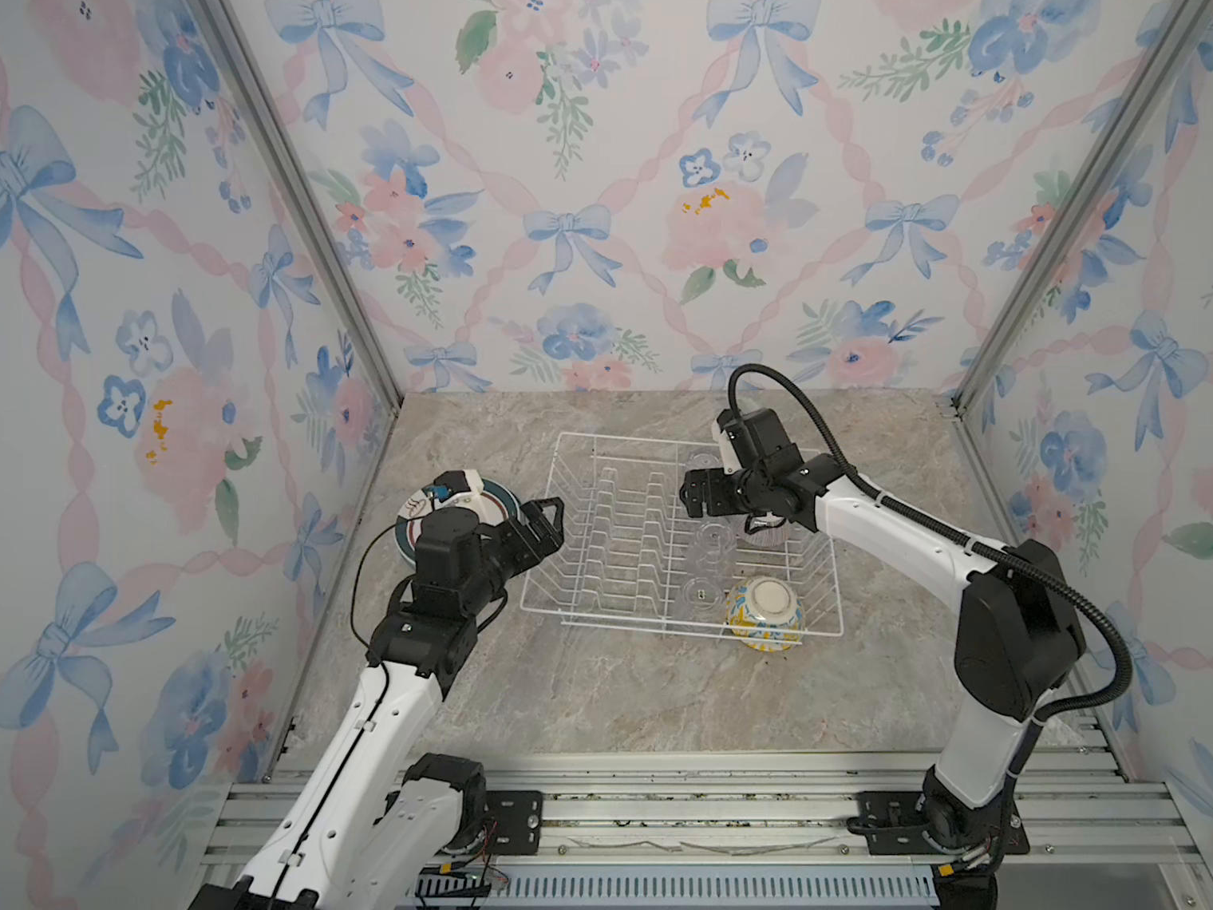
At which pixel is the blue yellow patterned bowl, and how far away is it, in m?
(767, 614), 0.859 m
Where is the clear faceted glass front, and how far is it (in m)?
(701, 596), 0.837 m
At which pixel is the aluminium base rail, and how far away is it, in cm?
(616, 830), 76.2 cm
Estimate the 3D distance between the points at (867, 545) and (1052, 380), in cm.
66.8
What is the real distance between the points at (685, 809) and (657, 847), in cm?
5.6
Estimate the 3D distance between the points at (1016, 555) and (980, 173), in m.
0.688
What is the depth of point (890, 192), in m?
0.930
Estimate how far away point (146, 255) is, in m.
0.628
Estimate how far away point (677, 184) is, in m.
0.926
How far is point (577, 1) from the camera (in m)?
0.749
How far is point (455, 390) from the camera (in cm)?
124.5
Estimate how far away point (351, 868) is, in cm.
43.8
